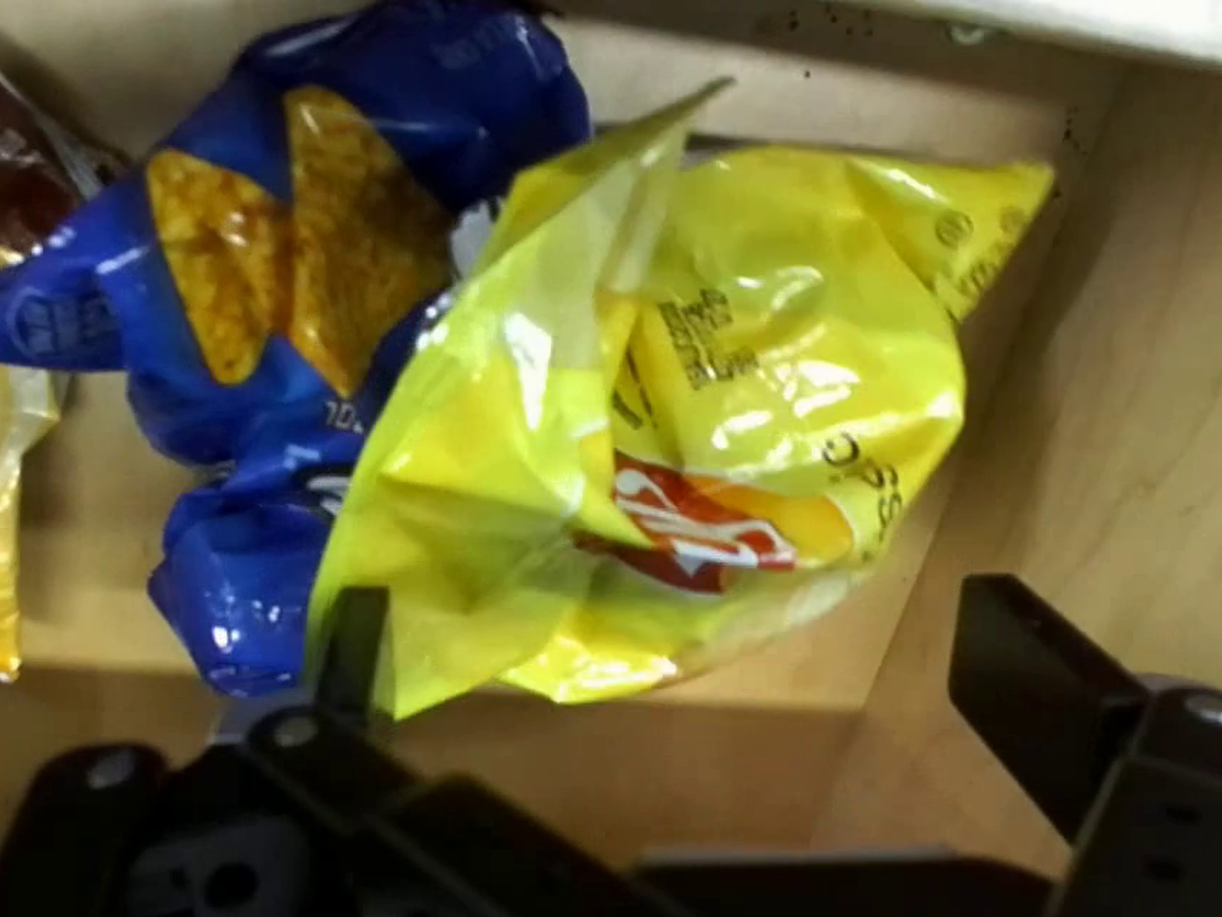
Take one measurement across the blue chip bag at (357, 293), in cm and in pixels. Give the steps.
True size ~ 9.0 cm
Edge pixels: (164, 453), (587, 106)
Size in pixels = sqrt((587 - 164)**2 + (453 - 106)**2) = 547 px
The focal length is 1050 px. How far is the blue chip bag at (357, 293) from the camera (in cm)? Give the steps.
Depth = focal length * true size / size in pixels = 1050 * 9.0 / 547 = 17.3 cm
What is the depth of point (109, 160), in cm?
19.2
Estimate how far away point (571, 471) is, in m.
0.149
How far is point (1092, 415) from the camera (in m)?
0.205
